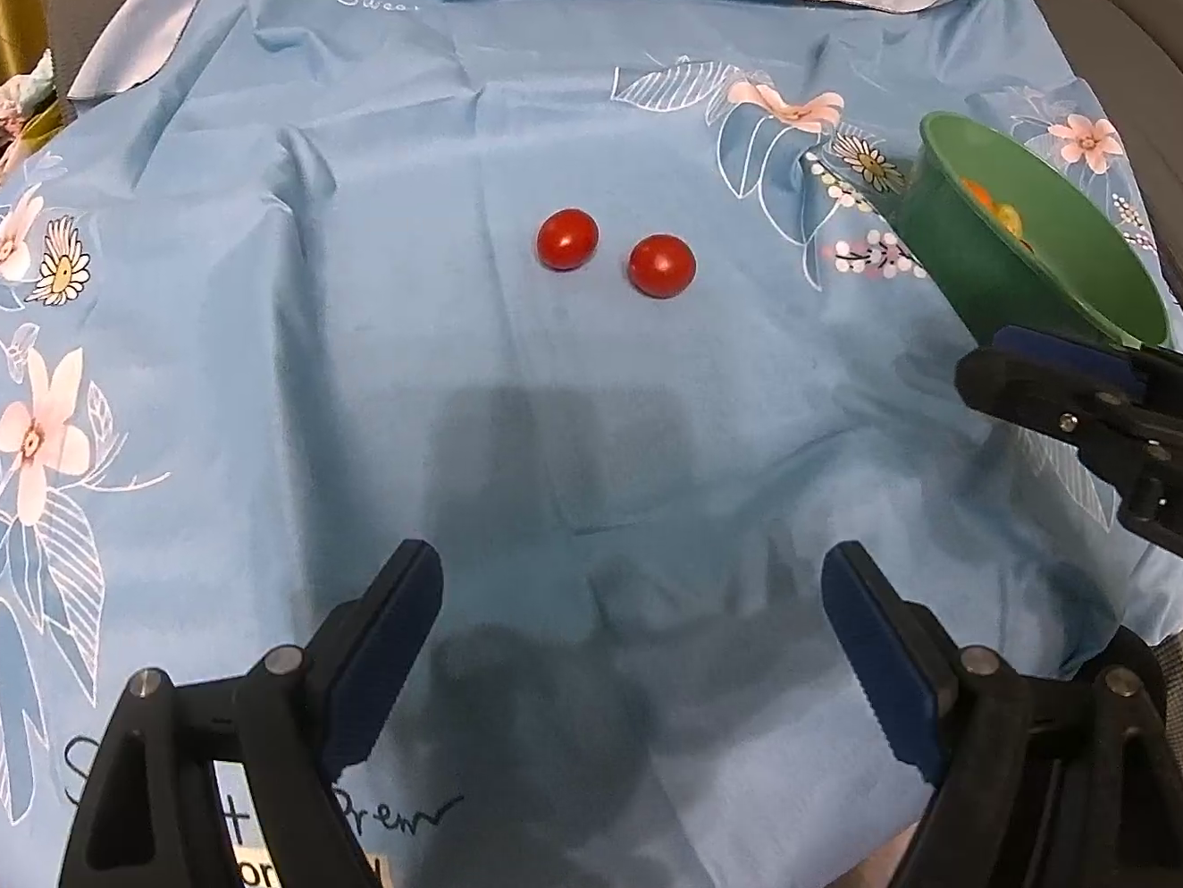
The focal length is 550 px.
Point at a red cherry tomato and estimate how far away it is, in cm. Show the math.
Pixel: (659, 266)
Opposite edges: (628, 266), (696, 266)
Apparent span = 696 - 628 = 68 px
Real span ≈ 2.9 cm
Distance = focal length · real span / apparent span = 550 · 2.9 / 68 = 23.5 cm
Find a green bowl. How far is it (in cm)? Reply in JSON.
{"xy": [1076, 258], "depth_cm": 30.2}
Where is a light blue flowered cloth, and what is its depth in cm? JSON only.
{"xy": [257, 331], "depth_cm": 16.4}
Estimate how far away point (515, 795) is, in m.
0.117
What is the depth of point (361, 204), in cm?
23.8
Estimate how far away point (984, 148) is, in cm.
30.2
